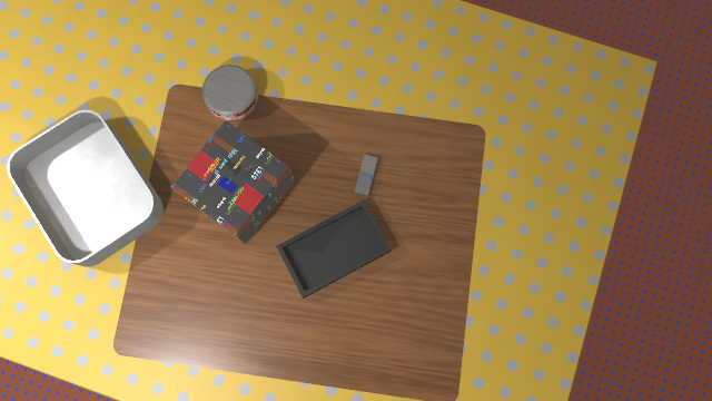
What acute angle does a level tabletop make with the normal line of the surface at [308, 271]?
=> ~90°
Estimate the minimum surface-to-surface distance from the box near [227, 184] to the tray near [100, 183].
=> ~1.5 in
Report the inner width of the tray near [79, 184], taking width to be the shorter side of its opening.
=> ~6.1 in
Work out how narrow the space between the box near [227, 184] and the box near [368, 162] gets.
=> ~3.8 in
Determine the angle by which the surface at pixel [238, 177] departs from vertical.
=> ~90°
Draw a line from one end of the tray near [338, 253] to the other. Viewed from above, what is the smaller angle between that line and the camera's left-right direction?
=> ~28°
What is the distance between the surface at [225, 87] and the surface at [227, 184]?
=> ~7.2 in
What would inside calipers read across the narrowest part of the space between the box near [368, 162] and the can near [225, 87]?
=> ~7.7 in
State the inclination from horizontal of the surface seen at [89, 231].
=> ~0°
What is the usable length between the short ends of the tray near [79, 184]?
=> ~7.9 in
